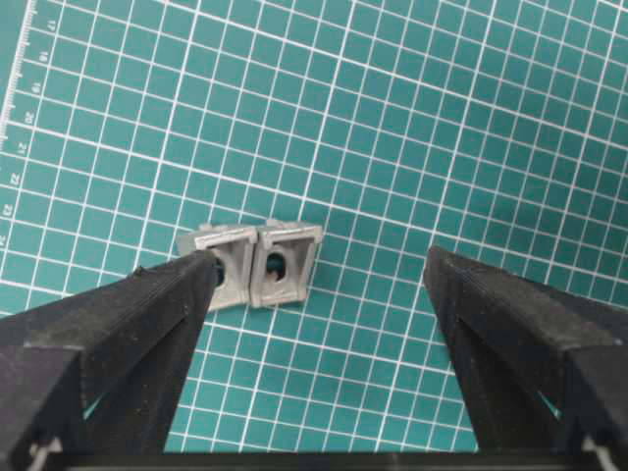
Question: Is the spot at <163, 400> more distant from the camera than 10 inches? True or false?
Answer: False.

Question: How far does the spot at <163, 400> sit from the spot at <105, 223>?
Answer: About 4.1 inches.

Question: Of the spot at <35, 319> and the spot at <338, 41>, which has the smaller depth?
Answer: The spot at <35, 319>.

